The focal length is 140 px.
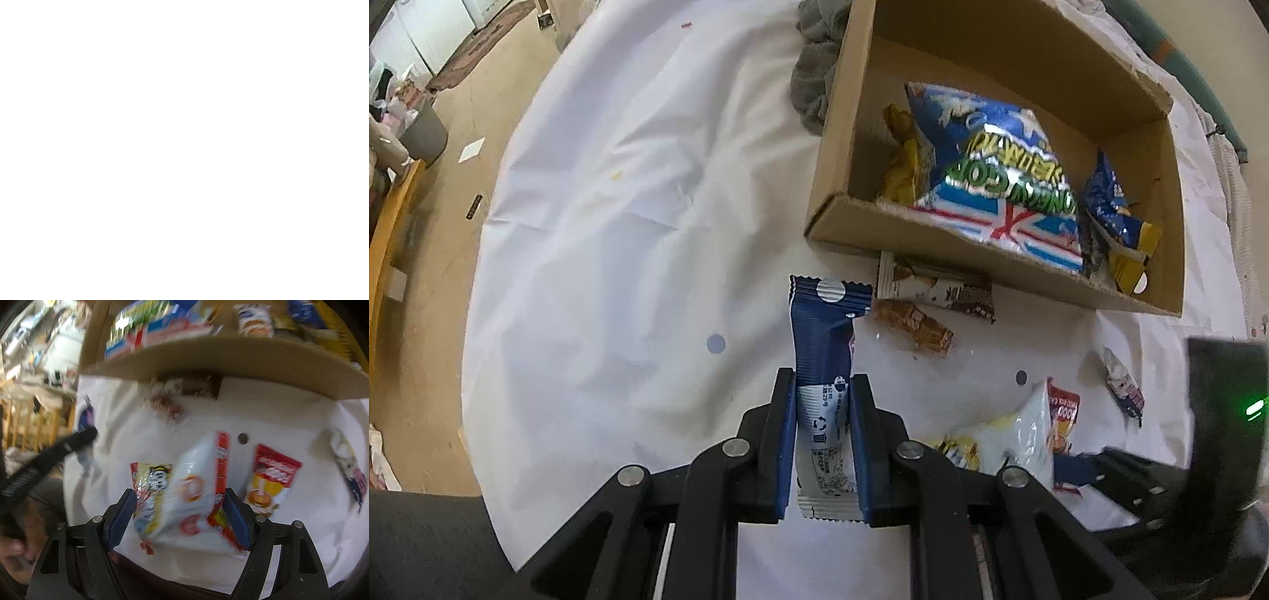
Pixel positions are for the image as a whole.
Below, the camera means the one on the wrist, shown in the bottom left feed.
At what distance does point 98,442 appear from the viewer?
0.662ft

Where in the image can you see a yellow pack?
[150,482]

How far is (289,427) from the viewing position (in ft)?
0.311

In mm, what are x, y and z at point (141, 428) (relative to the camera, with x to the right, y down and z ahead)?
(-45, -30, 165)

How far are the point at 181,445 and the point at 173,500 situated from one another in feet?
0.196

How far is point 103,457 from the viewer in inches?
7.80

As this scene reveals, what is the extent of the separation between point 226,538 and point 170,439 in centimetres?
10.9

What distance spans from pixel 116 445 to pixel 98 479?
2.87 inches

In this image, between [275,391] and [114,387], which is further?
[114,387]

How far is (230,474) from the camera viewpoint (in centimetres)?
11.8

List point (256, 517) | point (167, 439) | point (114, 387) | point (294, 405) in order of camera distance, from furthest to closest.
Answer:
point (114, 387)
point (167, 439)
point (294, 405)
point (256, 517)

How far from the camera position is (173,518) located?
98mm

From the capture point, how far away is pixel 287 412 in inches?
3.74

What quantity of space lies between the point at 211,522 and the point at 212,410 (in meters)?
0.098

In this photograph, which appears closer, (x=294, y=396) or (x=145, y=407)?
(x=294, y=396)

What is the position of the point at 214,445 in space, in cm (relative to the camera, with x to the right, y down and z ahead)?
(2.4, -0.5, 9.4)

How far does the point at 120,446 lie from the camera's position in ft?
0.597

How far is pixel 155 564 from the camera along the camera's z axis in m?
0.142
